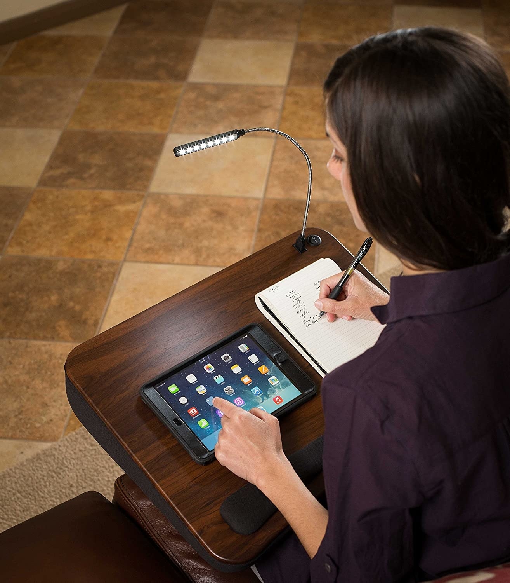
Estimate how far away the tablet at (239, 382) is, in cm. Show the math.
Edges: (168, 428), (287, 354)
Real size ≈ 24.3 cm
Size in the image = √((287 − 168)² + (428 − 354)²) = 140 px
Focal length ≈ 660 px
Depth = focal length × real size ÷ size in the image = 660 × 24.3 ÷ 140 = 114.6 cm
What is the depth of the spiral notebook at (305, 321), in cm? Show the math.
Edges: (289, 276), (353, 359)
Real size ≈ 19.9 cm
Size in the image = √((353 − 289)² + (359 − 276)²) = 105 px
Depth = focal length × real size ÷ size in the image = 660 × 19.9 ÷ 105 = 125.1 cm
